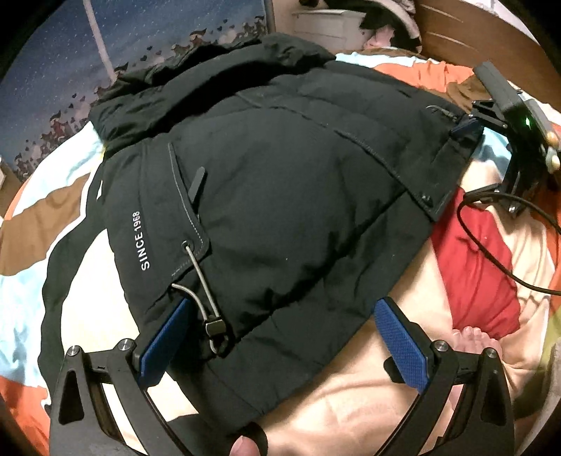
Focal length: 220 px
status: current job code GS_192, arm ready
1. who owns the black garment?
can't tell from the photo
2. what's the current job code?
the current job code is GS_192.
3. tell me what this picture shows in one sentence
a black garment is spread out on a colourful patterned cover, with gripper parts reaching in around it.
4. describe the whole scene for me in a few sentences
a dark piece of clothing with white lettering and a cord lies across a multicoloured cover with peach, brown, red and pale blue areas. two blue-padded gripper fingers come in from the bottom, and another black device with a cable is at the right. there's some patterned fabric and a few household things in the background.
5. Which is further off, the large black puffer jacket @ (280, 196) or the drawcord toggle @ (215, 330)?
the large black puffer jacket
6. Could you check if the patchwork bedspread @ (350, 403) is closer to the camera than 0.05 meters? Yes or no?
no
